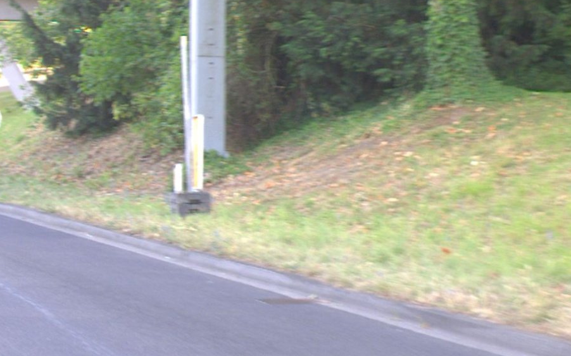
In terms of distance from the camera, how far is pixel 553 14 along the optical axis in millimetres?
30585

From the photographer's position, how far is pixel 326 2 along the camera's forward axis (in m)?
32.3

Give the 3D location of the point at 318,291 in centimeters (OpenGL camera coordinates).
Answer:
(27, -93, -1789)

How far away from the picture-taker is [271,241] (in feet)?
70.7

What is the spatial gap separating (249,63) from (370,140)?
4.21 meters

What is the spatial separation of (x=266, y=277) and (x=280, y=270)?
15 cm

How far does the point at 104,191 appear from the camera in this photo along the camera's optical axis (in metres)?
33.6

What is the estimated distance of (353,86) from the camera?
33.5 meters

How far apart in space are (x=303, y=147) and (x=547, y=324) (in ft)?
59.4

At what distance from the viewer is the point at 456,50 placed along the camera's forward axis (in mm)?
29172

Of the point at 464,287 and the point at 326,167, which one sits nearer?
the point at 464,287

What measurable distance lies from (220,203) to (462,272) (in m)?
8.42

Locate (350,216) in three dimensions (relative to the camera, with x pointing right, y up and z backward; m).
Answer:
(0.70, -0.41, -23.33)

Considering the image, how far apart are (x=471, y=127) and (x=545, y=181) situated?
5.67 metres

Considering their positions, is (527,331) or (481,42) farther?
(481,42)

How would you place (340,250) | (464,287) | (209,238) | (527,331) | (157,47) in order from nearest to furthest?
(527,331) < (464,287) < (340,250) < (209,238) < (157,47)

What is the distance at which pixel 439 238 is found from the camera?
20.8m

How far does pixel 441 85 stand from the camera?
101 feet

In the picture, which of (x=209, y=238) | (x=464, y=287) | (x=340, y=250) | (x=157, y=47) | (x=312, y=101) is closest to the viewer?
(x=464, y=287)

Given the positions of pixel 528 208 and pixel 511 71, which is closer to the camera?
pixel 528 208

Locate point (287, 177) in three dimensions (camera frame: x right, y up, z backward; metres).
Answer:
(0.03, 0.01, -29.47)

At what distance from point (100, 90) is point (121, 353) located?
3126 cm

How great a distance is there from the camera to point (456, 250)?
19.3 metres
